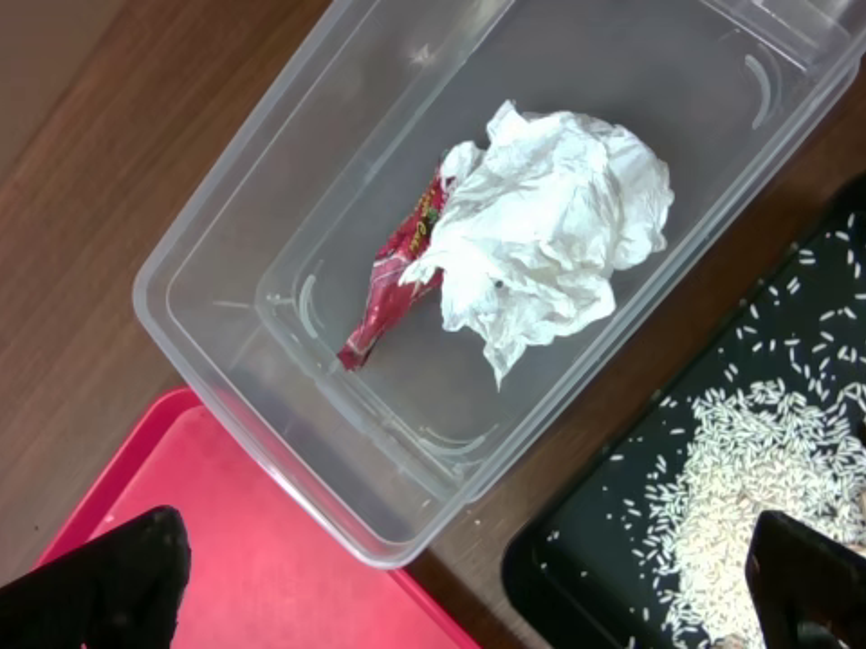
**Question:** how much further does the gripper need to advance to be level with the red wrapper @ (394, 296)
**Answer:** about 23.3 cm

**Question:** The gripper must shift which way to line up with the white tissue @ (554, 213), left or right?
**Answer:** right

**Question:** How do I reposition the tool tip sideways and up or down so it's aimed at the black tray @ (578, 592)?
**Answer:** right 5.9 cm; down 19.0 cm

**Question:** Which way is the red wrapper @ (394, 296) from the gripper, left or right?
**Answer:** left

**Question:** how far do I still have to push forward to be even with the white tissue @ (554, 213)
**Answer:** about 21.7 cm

